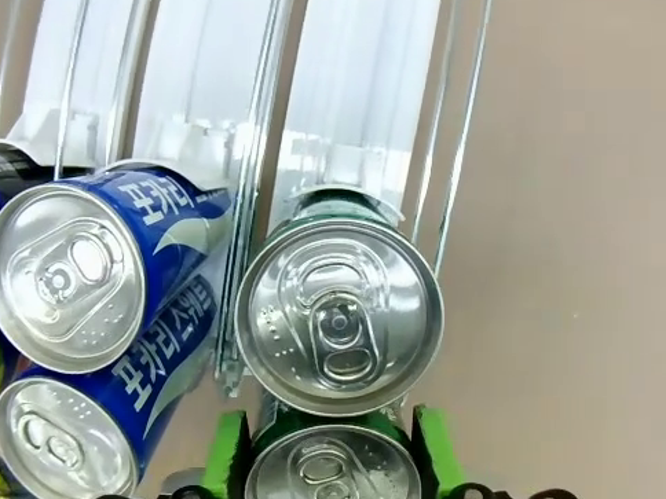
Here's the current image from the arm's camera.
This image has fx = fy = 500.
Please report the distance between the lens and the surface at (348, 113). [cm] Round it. 24 centimetres
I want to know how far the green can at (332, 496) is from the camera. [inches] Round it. 5 inches
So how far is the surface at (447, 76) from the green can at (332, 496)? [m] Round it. 0.21 metres
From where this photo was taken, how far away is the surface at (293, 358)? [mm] 111 millimetres
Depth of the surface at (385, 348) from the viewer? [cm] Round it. 11 centimetres
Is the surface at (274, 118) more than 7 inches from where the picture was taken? yes
